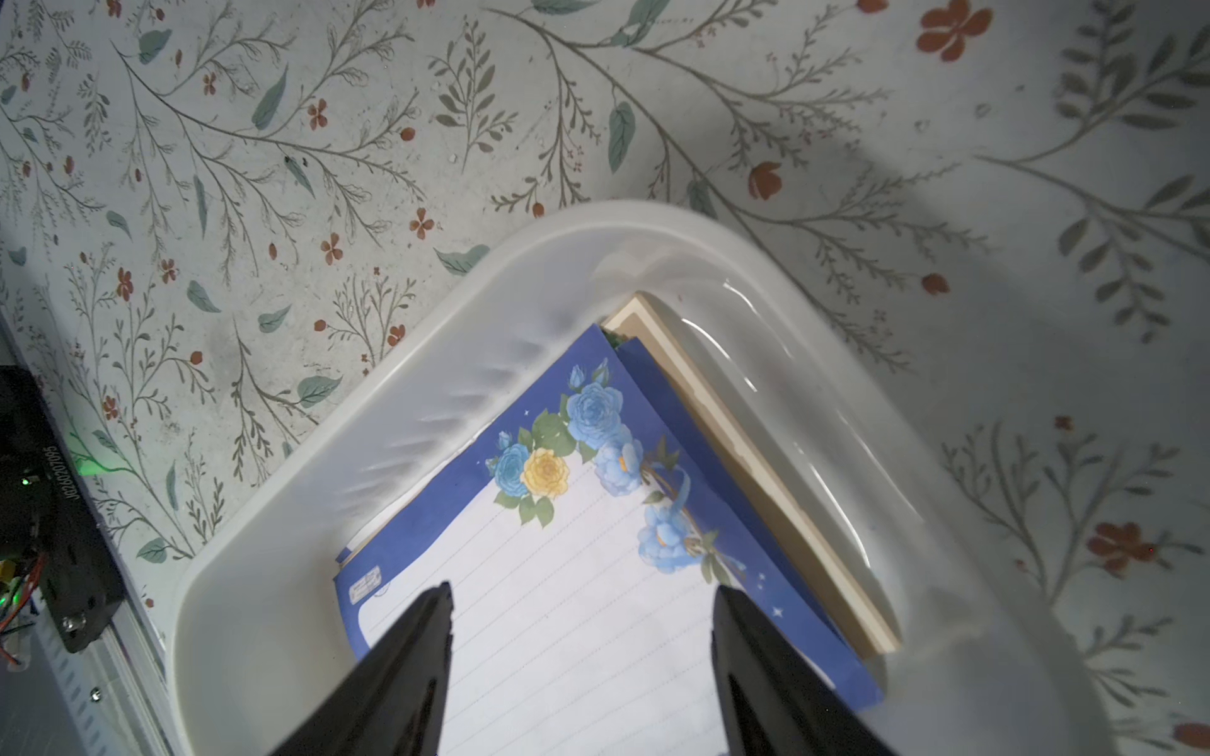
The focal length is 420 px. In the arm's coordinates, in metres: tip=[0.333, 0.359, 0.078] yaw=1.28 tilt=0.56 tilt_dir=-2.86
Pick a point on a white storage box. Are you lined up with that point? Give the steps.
White storage box: pixel (985, 681)
Where the gripper would land: (640, 529)
Gap right in the picture ≈ 0.100 m
Gap up in the picture ≈ -0.032 m
Picture right, in the arm's axes = (cos(yaw), sin(yaw)) = (cos(1.28), sin(1.28)) = (0.287, 0.958)
Picture up, in the arm's axes = (-sin(yaw), cos(yaw)) = (-0.958, 0.287)
Move = gap right × picture right + gap up × picture up = 0.100 × (0.287, 0.958) + (-0.032) × (-0.958, 0.287) = (0.059, 0.087) m
Goal = tip + move = (0.333, 0.359) + (0.059, 0.087) = (0.392, 0.446) m
Distance to move = √(0.059² + 0.087²) = 0.105 m
Lined up (within 0.02 m)? 0.105 ≥ 0.02, so no
